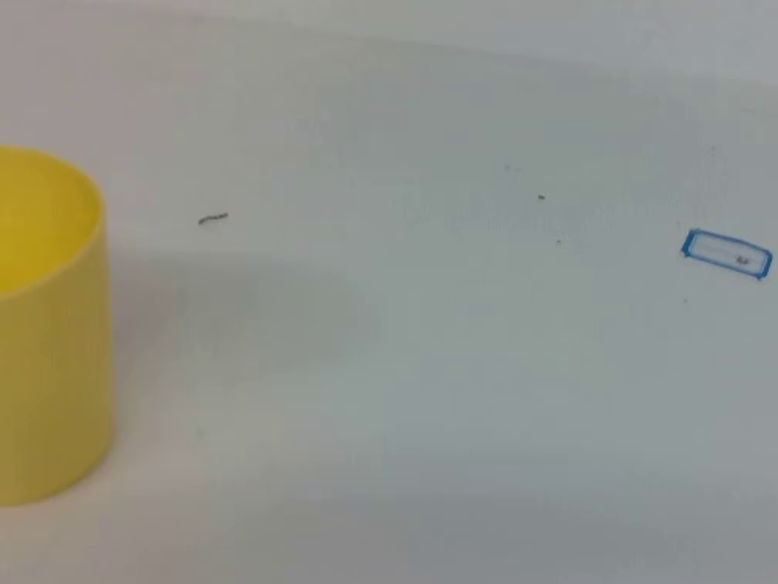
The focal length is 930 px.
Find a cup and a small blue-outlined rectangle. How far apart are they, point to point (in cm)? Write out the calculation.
Cup: pixel (48, 326), depth ≈ 24.2 cm
Small blue-outlined rectangle: pixel (726, 255), depth ≈ 38.7 cm
Offset across the image ≈ 21.5 cm
Depth offset = 38.7 − 24.2 = 14.5 cm
Distance = √(offset across the image² + depth offset²) = √(21.5² + 14.5²) = 25.9 cm
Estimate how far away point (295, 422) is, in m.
0.30
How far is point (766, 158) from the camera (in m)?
0.44
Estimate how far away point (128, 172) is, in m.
0.39
